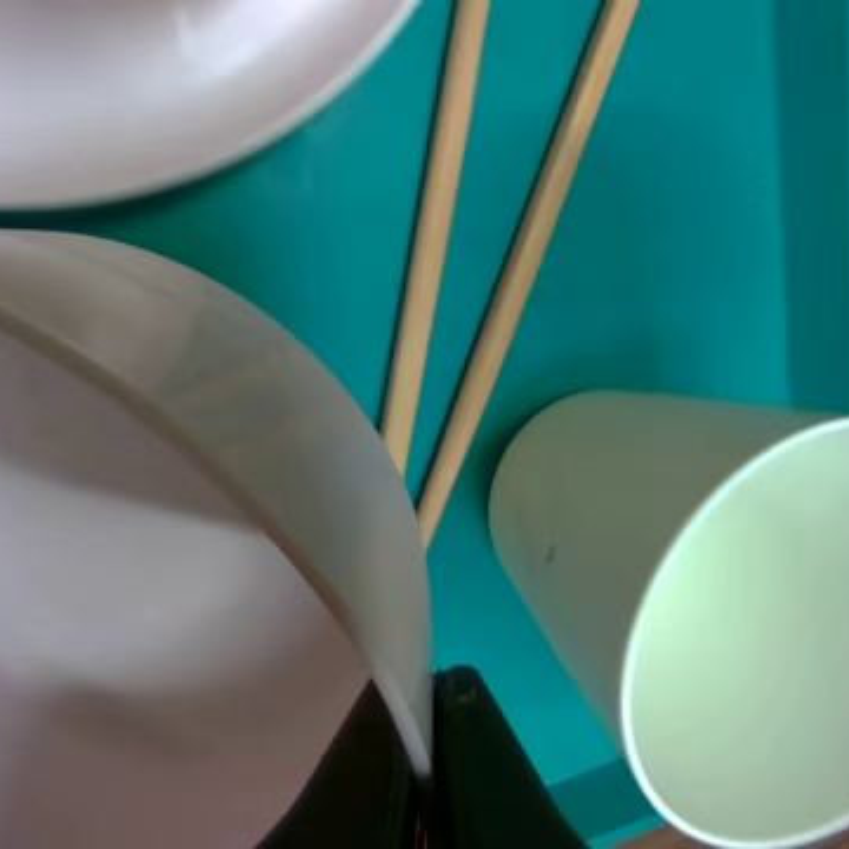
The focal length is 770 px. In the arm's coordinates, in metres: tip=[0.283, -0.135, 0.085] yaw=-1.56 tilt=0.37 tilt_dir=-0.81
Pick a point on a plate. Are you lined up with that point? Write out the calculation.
Plate: pixel (20, 104)
Where the gripper would land: (316, 490)
Error right in the image ≈ -0.056 m
Error up in the image ≈ 0.082 m
Image right, in the arm's axes = (cos(yaw), sin(yaw)) = (cos(-1.56), sin(-1.56)) = (0.011, -1.000)
Image up, in the arm's axes = (-sin(yaw), cos(yaw)) = (1.000, 0.011)
Move = error right × image right + error up × image up = -0.056 × (0.011, -1.000) + 0.082 × (1.000, 0.011) = (0.081, 0.057) m
Goal = tip + move = (0.283, -0.135) + (0.081, 0.057) = (0.364, -0.078) m
Length of the move = √(0.081² + 0.057²) = 0.099 m
Lined up (within 0.02 m)? 0.099 ≥ 0.02, so no
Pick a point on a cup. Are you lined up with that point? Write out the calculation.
Cup: pixel (753, 550)
Where the gripper would land: (316, 490)
Error right in the image ≈ 0.097 m
Error up in the image ≈ -0.012 m
Image right, in the arm's axes = (cos(yaw), sin(yaw)) = (cos(-1.56), sin(-1.56)) = (0.011, -1.000)
Image up, in the arm's axes = (-sin(yaw), cos(yaw)) = (1.000, 0.011)
Move = error right × image right + error up × image up = 0.097 × (0.011, -1.000) + (-0.012) × (1.000, 0.011) = (-0.011, -0.097) m
Goal = tip + move = (0.283, -0.135) + (-0.011, -0.097) = (0.272, -0.232) m
Length of the move = √((-0.011)² + (-0.097)²) = 0.098 m
Lined up (within 0.02 m)? 0.098 ≥ 0.02, so no
